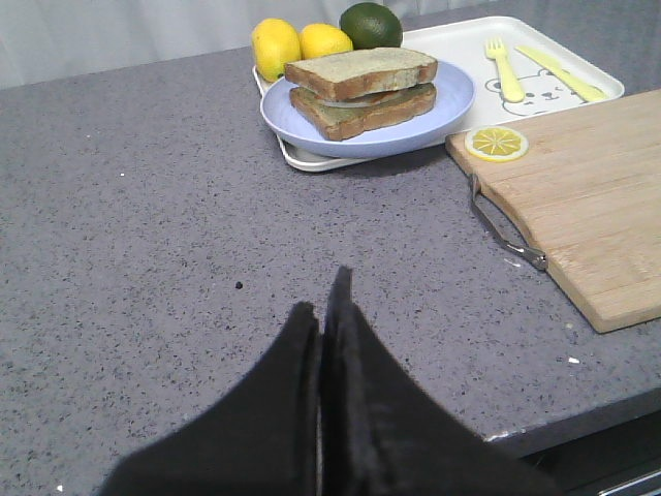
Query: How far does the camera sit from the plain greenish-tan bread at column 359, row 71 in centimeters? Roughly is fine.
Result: 49 cm
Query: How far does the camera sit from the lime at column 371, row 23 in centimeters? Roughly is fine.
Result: 63 cm
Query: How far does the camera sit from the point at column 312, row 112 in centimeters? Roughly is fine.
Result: 52 cm
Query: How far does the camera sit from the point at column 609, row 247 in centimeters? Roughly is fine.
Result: 37 cm
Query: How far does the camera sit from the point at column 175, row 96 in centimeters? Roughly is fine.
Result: 64 cm
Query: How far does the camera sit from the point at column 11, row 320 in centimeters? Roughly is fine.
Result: 38 cm
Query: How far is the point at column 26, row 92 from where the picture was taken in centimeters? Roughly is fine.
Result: 69 cm
